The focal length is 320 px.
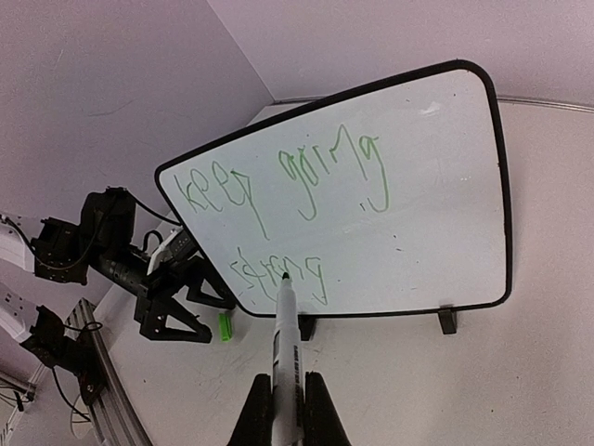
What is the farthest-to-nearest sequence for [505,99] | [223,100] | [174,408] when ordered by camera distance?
[223,100] → [505,99] → [174,408]

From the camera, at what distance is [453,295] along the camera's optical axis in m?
0.249

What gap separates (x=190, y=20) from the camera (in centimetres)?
66.9

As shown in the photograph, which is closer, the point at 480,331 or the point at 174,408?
the point at 480,331

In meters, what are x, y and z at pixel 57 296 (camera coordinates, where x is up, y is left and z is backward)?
(-0.174, 0.556, -0.610)

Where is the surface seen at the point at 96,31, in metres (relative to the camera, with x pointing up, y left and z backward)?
(0.427, 0.428, -0.531)

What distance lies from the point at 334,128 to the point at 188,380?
14.68 inches

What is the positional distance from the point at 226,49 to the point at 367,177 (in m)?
0.727

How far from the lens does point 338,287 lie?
0.294 metres

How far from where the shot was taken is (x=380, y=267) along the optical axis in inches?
10.24

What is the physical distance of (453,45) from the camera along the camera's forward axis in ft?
1.434

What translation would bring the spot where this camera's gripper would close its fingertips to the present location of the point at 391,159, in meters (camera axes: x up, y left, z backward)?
(0.093, -0.064, -0.107)

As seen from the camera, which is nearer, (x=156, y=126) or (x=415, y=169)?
(x=415, y=169)

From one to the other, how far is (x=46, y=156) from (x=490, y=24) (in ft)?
2.841

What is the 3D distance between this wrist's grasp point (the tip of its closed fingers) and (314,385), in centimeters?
1.3

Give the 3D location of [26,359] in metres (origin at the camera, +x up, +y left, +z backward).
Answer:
(-0.347, 0.676, -0.574)

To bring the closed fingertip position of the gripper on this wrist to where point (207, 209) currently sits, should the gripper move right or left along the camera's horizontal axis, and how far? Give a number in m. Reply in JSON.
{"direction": "left", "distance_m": 0.081}

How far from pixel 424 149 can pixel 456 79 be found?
5.0cm

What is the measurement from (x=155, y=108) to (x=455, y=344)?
74.0 centimetres

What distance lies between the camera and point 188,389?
376 mm

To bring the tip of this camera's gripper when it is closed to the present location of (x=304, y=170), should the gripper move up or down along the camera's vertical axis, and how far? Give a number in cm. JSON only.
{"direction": "up", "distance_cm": 9.0}

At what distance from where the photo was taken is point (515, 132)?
0.362 meters

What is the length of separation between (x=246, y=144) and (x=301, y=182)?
5.0cm

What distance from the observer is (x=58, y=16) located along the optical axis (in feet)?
1.513

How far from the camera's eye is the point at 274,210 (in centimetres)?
26.6

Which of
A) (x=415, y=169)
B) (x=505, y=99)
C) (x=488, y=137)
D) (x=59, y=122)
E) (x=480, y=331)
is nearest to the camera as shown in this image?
(x=488, y=137)

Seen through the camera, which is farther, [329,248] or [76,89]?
[76,89]
